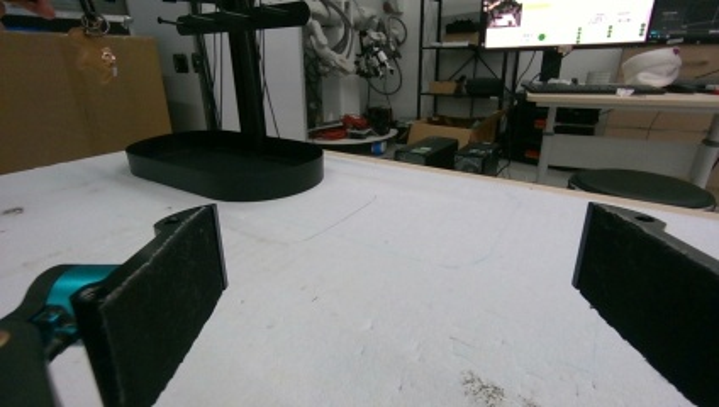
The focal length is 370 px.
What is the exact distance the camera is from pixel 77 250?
293 millimetres

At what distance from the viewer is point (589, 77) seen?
147.4 centimetres

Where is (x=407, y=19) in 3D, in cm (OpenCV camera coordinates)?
(41.8, -156.3, 310.0)

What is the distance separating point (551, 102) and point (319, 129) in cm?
199.5

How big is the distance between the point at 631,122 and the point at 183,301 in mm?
2095

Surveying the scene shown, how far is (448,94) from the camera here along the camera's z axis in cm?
299.3

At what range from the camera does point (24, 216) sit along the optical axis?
0.36 meters

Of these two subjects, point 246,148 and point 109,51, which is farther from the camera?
point 246,148

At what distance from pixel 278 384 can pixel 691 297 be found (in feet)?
0.52

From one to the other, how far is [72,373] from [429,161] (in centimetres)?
161.3

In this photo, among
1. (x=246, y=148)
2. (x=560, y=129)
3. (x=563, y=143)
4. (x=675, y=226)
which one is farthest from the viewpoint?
(x=560, y=129)

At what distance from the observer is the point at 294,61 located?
2175mm

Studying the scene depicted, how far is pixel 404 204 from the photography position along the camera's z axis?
1.204ft

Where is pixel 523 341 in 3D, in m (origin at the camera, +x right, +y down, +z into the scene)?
(0.086, 0.072, 0.192)

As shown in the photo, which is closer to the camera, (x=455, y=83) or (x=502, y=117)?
(x=502, y=117)

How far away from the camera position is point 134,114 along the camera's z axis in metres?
1.68

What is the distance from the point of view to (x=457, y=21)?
288.8 centimetres

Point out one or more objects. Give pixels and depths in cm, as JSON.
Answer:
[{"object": "lit monitor", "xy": [568, 21], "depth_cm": 140.8}, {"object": "desk", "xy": [619, 100], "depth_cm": 119.2}]
